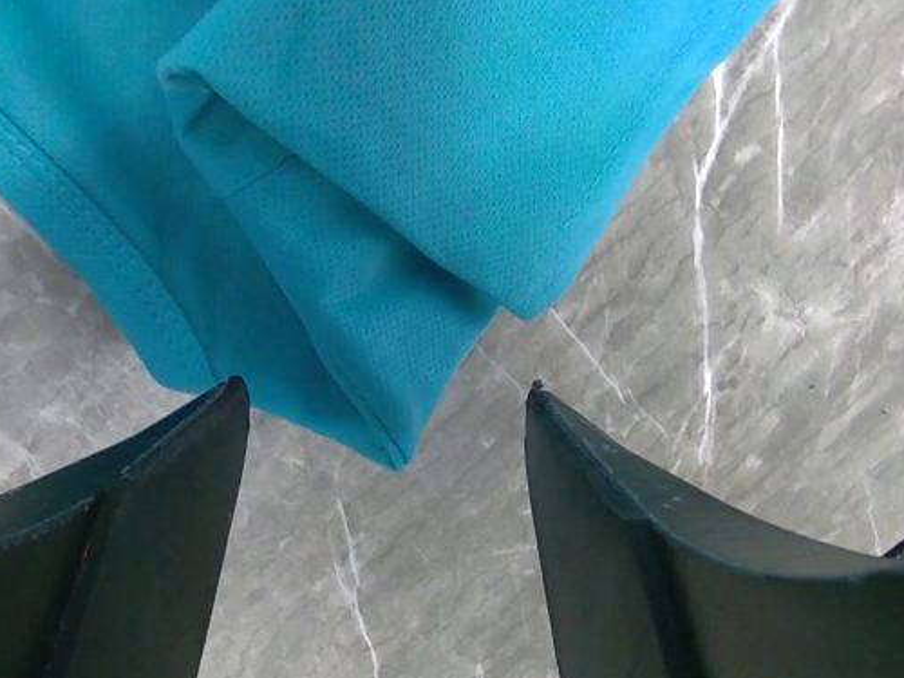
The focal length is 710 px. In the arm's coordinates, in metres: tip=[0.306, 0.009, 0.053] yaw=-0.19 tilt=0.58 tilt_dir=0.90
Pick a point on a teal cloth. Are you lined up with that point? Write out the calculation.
Teal cloth: at (320, 123)
Where the gripper would land: (379, 391)
Error right in the image ≈ -0.010 m
Error up in the image ≈ 0.057 m
Image right, in the arm's axes = (cos(yaw), sin(yaw)) = (cos(-0.19), sin(-0.19)) = (0.982, -0.189)
Image up, in the arm's axes = (-sin(yaw), cos(yaw)) = (0.189, 0.982)
Move = error right × image right + error up × image up = -0.010 × (0.982, -0.189) + 0.057 × (0.189, 0.982) = (0.001, 0.058) m
Goal = tip + move = (0.306, 0.009) + (0.001, 0.058) = (0.307, 0.067) m
Distance to move = √(0.001² + 0.058²) = 0.058 m
Lined up (within 0.02 m)? 0.058 ≥ 0.02, so no
